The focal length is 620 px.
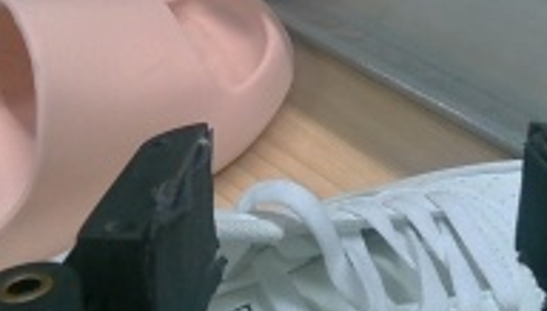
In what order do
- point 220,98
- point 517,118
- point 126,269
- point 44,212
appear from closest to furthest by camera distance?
1. point 126,269
2. point 44,212
3. point 220,98
4. point 517,118

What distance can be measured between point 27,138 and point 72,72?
0.060 metres

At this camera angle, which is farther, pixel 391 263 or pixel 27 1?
pixel 27 1

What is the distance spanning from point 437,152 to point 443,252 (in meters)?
0.130

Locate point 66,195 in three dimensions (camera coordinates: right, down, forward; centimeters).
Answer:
(-8.1, 1.6, 25.2)

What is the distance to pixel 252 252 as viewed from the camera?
0.197 m

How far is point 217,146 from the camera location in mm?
284

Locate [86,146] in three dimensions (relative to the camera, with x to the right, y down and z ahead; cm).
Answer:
(-7.2, -0.4, 24.7)

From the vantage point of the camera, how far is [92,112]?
0.806 feet

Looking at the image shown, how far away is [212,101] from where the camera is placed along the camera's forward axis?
27.7 centimetres

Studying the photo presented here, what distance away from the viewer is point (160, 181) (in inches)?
3.26

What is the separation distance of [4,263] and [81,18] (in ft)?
0.339

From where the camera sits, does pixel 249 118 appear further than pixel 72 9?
Yes

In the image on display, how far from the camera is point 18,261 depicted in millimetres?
257

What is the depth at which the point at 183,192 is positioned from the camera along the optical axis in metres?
0.084

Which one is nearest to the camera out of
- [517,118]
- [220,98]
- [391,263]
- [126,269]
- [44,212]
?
[126,269]

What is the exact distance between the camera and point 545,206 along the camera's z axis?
0.297ft

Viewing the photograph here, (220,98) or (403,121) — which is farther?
(403,121)

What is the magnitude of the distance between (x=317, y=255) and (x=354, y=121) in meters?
0.141

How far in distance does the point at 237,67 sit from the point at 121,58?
0.221 ft

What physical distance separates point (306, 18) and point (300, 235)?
224mm

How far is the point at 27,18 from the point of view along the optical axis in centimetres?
24.8

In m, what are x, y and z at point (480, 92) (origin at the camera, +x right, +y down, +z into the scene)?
(0.109, -0.033, 0.320)
